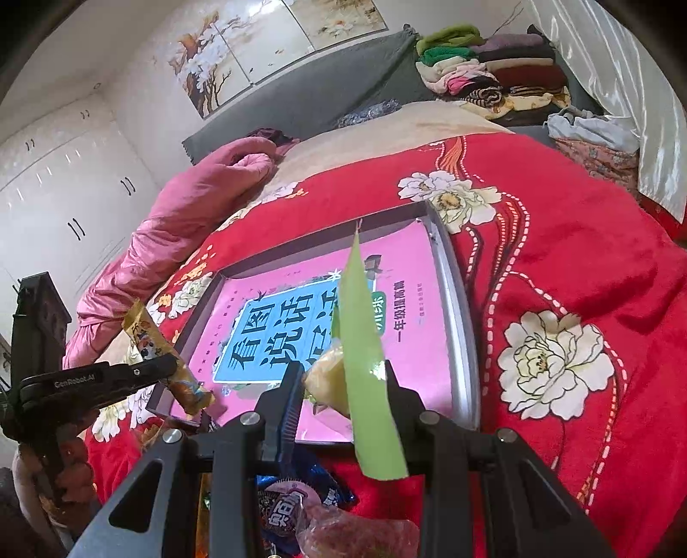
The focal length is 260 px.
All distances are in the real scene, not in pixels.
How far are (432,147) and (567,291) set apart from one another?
1.465 feet

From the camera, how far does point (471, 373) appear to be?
0.125 m

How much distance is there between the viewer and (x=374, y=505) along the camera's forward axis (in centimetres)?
11.1

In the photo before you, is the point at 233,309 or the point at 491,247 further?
the point at 233,309

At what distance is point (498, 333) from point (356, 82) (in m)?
2.003

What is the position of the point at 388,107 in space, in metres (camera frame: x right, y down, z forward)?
(0.289, -1.168, 1.264)

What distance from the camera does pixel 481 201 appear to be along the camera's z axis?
0.250m

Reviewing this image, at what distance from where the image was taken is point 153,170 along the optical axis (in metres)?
2.092

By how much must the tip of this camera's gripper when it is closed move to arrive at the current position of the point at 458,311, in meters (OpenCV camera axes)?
(0.078, -0.029, 0.036)

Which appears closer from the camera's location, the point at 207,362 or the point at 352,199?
the point at 207,362

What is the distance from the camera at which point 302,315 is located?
0.812 feet

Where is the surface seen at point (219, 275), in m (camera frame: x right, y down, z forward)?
(-0.177, -0.037, 0.355)

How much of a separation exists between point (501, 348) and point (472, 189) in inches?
8.66

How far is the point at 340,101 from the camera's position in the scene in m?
1.499

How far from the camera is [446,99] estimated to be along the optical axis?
45.68 inches

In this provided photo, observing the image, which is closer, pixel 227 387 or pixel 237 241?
pixel 227 387

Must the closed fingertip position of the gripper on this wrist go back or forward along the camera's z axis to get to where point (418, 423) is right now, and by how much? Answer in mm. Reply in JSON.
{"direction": "back", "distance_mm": 55}

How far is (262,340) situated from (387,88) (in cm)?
193.8

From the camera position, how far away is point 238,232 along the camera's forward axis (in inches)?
20.48

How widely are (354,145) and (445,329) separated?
83.7 centimetres

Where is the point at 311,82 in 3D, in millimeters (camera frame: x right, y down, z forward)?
(-216, -1621, 1451)

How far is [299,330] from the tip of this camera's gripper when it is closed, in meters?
0.113

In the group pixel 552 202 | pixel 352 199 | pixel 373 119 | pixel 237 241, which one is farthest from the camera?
pixel 373 119

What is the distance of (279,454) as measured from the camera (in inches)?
2.62

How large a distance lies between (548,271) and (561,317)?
1.53 inches

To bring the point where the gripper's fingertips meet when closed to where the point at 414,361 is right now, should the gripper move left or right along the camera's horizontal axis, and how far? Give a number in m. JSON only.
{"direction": "right", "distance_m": 0.047}

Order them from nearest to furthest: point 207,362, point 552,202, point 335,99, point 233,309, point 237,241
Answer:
point 552,202, point 207,362, point 233,309, point 237,241, point 335,99
